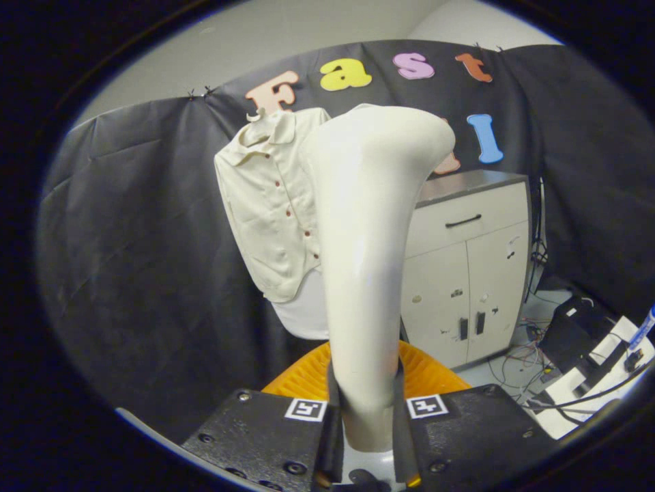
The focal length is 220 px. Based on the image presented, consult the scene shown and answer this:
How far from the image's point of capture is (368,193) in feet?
0.31

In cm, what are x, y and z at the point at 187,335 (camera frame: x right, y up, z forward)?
(-51.8, -34.3, 62.0)

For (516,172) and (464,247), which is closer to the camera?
(464,247)

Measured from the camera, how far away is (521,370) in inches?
26.38

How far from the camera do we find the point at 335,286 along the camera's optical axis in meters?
0.10

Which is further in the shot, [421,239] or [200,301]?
[200,301]

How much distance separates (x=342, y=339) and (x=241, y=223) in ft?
2.12

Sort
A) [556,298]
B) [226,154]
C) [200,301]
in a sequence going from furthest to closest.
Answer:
[556,298]
[200,301]
[226,154]

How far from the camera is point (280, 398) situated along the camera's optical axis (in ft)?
0.22

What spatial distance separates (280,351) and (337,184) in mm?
959

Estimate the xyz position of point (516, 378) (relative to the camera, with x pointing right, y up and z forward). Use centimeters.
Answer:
(95.4, -82.2, 64.4)

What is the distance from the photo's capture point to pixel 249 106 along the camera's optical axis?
0.83m

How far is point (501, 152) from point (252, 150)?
3.511 ft

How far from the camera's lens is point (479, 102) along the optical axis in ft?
2.19

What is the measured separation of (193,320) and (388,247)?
2.700ft

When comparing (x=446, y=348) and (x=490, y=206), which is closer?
(x=490, y=206)

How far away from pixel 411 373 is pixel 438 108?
1101mm

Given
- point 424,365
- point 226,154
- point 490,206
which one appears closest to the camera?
point 424,365

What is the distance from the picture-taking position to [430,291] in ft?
2.03

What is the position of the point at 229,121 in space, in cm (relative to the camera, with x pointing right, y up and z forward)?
(-51.9, 69.2, 86.2)

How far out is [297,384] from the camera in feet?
0.29

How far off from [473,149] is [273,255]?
38.71 inches

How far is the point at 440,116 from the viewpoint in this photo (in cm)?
74.0
